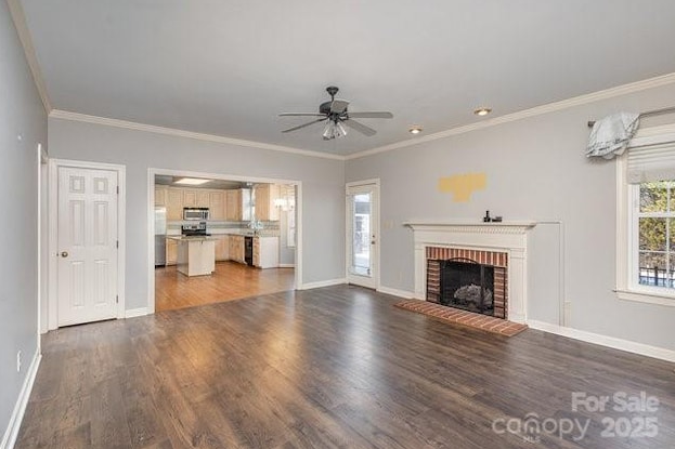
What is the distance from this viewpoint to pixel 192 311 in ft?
16.5

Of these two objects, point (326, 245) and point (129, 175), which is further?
point (326, 245)

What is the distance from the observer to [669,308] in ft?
10.7

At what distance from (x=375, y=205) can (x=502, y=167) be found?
7.95 ft

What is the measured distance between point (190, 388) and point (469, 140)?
4.58m

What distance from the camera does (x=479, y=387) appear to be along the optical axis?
8.95ft

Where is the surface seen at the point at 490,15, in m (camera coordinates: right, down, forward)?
(1.03, -1.41, 2.31)

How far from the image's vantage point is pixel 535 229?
427 centimetres

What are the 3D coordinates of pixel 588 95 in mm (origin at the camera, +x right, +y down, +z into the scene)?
(2732, -1400, 3712)

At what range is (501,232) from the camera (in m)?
4.55

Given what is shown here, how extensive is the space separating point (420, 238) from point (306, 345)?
2771 millimetres

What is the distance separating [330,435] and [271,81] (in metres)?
3.05

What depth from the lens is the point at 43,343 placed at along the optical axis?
3725 millimetres

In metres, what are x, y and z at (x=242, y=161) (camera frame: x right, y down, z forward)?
(-1.61, -1.06, 5.77)

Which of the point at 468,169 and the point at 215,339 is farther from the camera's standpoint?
the point at 468,169

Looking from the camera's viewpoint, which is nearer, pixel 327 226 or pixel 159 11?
pixel 159 11

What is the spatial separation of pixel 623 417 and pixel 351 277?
4997 millimetres

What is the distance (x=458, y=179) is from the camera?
5.11 m

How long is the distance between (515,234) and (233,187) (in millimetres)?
8802

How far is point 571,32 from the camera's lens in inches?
99.1

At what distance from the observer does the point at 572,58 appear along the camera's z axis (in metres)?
2.92

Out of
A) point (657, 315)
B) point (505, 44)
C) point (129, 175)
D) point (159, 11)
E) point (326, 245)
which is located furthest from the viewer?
point (326, 245)

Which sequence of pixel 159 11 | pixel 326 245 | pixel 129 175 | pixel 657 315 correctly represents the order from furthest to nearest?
pixel 326 245 > pixel 129 175 > pixel 657 315 > pixel 159 11
